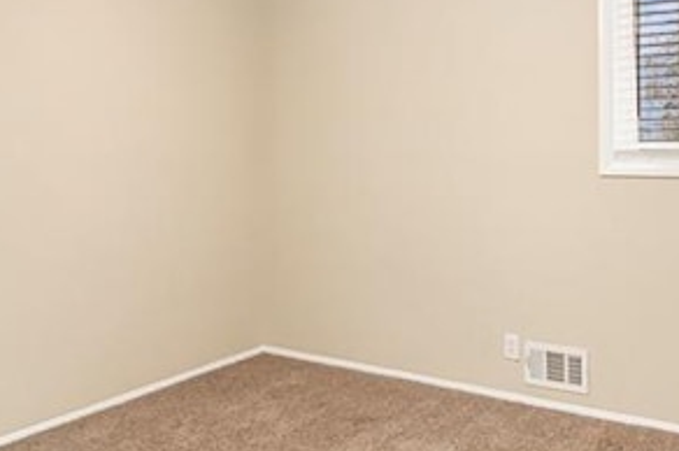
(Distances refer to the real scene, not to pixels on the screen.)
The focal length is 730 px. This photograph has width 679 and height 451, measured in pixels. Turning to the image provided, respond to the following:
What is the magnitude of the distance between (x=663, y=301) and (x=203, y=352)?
2449 mm

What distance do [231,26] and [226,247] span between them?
4.19ft

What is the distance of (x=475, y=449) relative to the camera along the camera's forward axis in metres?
3.06

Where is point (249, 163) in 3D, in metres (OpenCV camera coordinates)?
(-0.52, -0.38, 4.42)

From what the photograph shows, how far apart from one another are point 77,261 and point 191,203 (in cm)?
74

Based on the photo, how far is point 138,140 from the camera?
377 centimetres

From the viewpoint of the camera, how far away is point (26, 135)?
327 cm

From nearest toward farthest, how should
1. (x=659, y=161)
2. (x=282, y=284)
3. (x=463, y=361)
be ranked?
(x=659, y=161) < (x=463, y=361) < (x=282, y=284)

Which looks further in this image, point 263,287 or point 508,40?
point 263,287

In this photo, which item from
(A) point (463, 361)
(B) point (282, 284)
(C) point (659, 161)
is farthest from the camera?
(B) point (282, 284)

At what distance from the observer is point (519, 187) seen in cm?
351

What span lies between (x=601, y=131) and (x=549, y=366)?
3.76 feet

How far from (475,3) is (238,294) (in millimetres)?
2146

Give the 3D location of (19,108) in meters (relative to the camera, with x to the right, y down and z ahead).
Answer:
(-1.36, -0.51, 3.23)

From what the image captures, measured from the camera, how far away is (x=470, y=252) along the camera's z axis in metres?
3.70

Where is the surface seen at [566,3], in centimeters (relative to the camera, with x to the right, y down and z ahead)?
(106, -104, 327)

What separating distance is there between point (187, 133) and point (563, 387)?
234 cm

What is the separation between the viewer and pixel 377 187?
13.2ft

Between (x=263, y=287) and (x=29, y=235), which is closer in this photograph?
(x=29, y=235)

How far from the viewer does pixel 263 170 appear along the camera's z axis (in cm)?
449

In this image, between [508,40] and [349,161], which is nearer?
[508,40]

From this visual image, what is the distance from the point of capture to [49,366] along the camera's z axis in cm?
345

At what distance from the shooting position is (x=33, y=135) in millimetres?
3299
